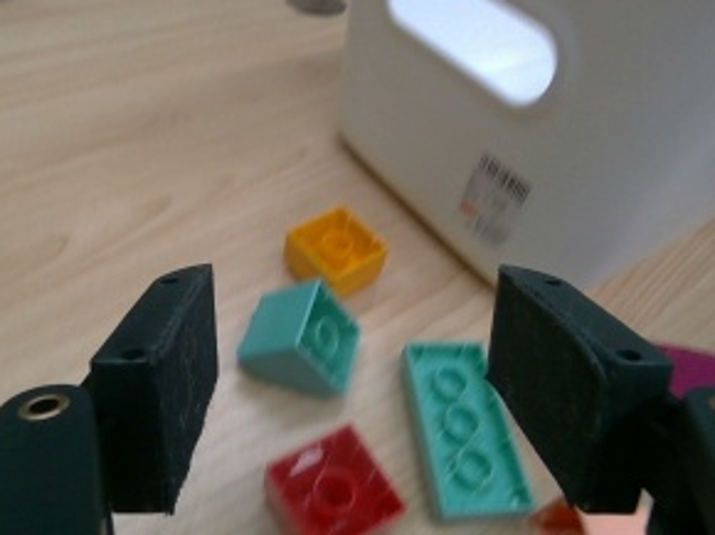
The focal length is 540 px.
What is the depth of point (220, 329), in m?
0.218
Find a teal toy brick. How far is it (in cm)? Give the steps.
Position in the image: (474, 474)
Edge pixels: (443, 343), (486, 513)
Apparent size = √((486 - 443)² + (513 - 343)²) = 175 px
Physical size ≈ 6.3 cm
Distance = focal length × physical size / apparent size = 540 × 6.3 / 175 = 19.4 cm
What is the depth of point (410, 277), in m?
0.248
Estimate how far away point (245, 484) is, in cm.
18.0
